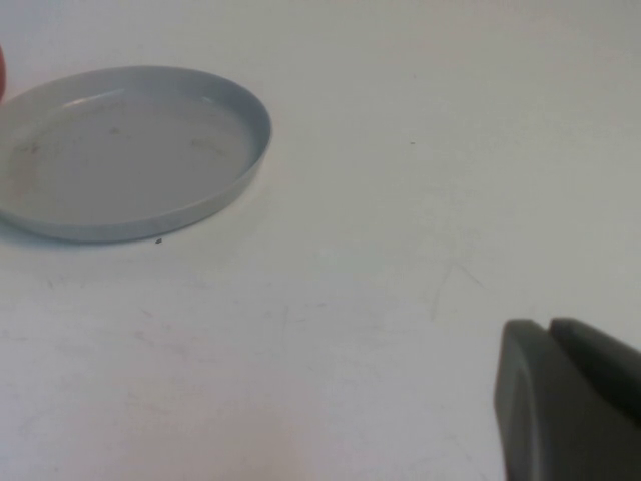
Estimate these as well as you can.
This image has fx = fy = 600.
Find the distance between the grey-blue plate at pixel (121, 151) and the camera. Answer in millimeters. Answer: It's about 407 millimeters away.
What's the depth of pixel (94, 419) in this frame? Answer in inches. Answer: Its depth is about 10.0 inches.
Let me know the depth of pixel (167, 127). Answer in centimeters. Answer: 43.0 centimeters.
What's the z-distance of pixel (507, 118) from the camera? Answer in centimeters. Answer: Around 44.8 centimeters.
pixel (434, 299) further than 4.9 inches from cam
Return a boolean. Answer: true
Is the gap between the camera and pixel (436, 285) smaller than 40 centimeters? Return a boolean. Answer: true
